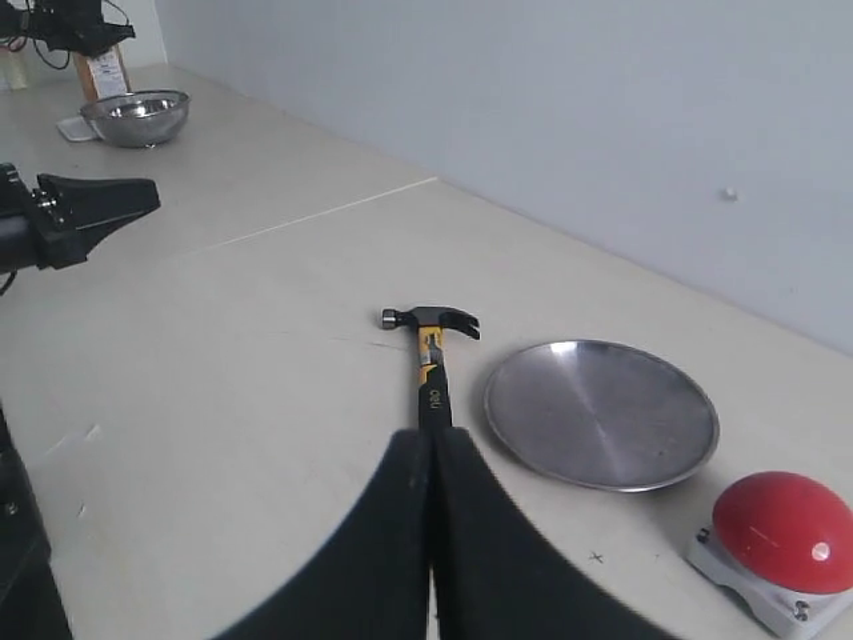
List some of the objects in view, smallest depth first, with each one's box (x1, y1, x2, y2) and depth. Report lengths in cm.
1. red dome push button: [686, 472, 853, 640]; 41.6 cm
2. round metal plate: [485, 340, 718, 492]; 59.8 cm
3. hammer: [381, 307, 480, 433]; 70.4 cm
4. metal bowl: [80, 89, 191, 148]; 124.6 cm

